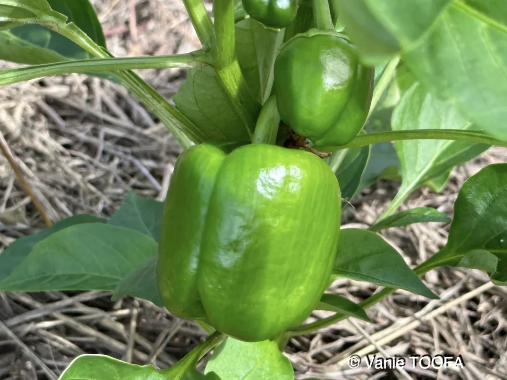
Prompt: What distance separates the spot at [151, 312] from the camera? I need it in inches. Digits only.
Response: 20.7

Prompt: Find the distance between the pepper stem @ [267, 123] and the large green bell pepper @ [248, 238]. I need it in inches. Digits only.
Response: 2.1

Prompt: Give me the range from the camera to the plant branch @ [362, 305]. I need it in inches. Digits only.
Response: 16.5

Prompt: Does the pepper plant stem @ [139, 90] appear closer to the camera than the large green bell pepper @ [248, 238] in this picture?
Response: no

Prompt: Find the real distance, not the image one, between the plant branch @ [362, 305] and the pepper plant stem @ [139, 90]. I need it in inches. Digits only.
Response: 7.1

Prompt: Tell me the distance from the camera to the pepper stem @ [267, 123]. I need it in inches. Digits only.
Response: 12.8

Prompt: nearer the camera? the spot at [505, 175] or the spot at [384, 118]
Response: spot at [505, 175]

